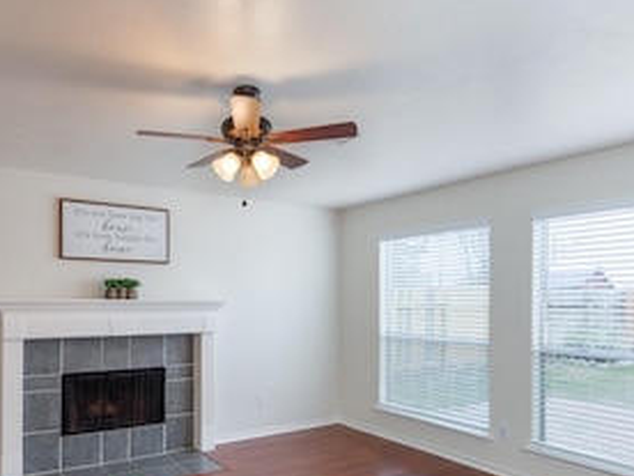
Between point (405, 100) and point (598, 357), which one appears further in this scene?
point (598, 357)

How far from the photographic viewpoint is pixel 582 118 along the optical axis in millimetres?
3211

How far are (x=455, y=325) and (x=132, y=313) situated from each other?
9.20ft

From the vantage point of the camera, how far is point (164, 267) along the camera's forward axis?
4345mm

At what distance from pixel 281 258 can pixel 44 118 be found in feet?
9.34

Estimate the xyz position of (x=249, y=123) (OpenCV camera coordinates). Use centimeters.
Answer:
(-35, -51, 241)

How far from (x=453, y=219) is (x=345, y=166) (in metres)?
1.23

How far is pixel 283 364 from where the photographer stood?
16.7 ft

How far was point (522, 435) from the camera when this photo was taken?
13.1 feet

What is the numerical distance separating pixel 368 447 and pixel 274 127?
3098 millimetres

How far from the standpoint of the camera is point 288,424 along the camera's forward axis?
502 centimetres

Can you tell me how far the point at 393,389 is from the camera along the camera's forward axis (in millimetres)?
5076

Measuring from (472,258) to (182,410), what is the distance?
2.84 m

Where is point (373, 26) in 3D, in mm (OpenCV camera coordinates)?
(170, -762, 2073)

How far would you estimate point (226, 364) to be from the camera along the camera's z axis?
464 cm

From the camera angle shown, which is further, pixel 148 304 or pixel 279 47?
pixel 148 304

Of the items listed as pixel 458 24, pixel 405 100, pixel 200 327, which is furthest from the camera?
pixel 200 327

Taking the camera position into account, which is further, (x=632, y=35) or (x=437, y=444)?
(x=437, y=444)

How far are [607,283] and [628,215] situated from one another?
17.9 inches

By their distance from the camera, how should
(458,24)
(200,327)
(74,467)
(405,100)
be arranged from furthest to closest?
(200,327) > (74,467) > (405,100) > (458,24)

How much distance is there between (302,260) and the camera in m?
5.35

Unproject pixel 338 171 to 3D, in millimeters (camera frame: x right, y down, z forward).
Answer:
(103, -471, 4096)

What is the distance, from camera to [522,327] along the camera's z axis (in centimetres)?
410
